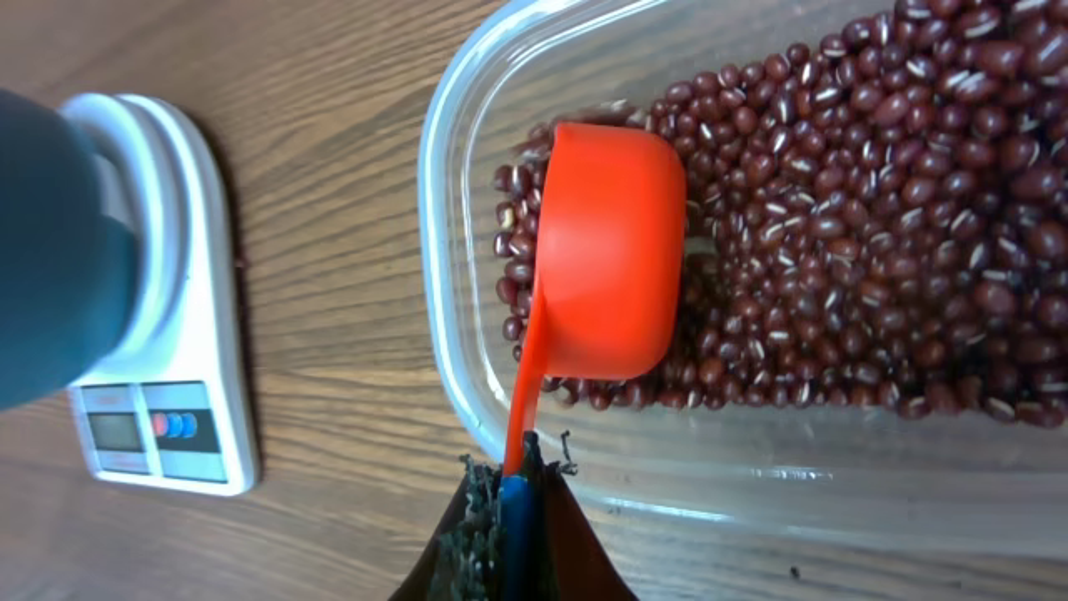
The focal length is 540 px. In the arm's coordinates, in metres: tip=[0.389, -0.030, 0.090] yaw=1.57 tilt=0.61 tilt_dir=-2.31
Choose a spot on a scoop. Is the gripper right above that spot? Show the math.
Scoop: pixel (613, 199)
Going straight down, the gripper lands at: (635, 416)
Error right in the picture: about 0.005 m, ignoring height (the point only appears left of the landing spot because of the viewpoint)
Error up in the picture: about 0.056 m
Picture right, in the arm's axes = (cos(yaw), sin(yaw)) = (cos(1.57), sin(1.57)) = (0.001, 1.000)
Picture up, in the arm's axes = (-sin(yaw), cos(yaw)) = (-1.000, 0.001)
Move = error right * picture right + error up * picture up = 0.005 * (0.001, 1.000) + 0.056 * (-1.000, 0.001) = (-0.056, 0.005) m
Goal = tip + move = (0.389, -0.030) + (-0.056, 0.005) = (0.333, -0.025) m
Length of the move = sqrt((-0.056)^2 + 0.005^2) = 0.056 m
Lined up (within 0.02 m)? 0.056 >= 0.02, so no
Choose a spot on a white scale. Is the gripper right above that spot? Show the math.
White scale: pixel (161, 398)
Going straight down, the gripper lands at: (635, 416)
Error right in the picture: about -0.268 m
Error up in the picture: about -0.028 m, ignoring height (the point only appears above the landing spot because of the viewpoint)
Picture right, in the arm's axes = (cos(yaw), sin(yaw)) = (cos(1.57), sin(1.57)) = (0.001, 1.000)
Picture up, in the arm's axes = (-sin(yaw), cos(yaw)) = (-1.000, 0.001)
Move = error right * picture right + error up * picture up = -0.268 * (0.001, 1.000) + (-0.028) * (-1.000, 0.001) = (0.028, -0.268) m
Goal = tip + move = (0.389, -0.030) + (0.028, -0.268) = (0.417, -0.298) m
Length of the move = sqrt(0.028^2 + (-0.268)^2) = 0.269 m
Lined up (within 0.02 m)? 0.269 >= 0.02, so no
